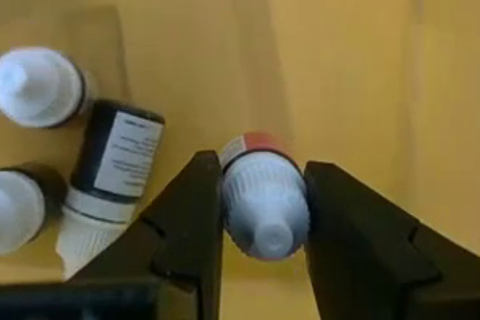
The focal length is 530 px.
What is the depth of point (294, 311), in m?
0.082
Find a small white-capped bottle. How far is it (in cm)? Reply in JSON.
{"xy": [42, 89], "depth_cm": 10.8}
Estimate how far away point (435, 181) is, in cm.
15.4
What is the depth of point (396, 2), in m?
0.159
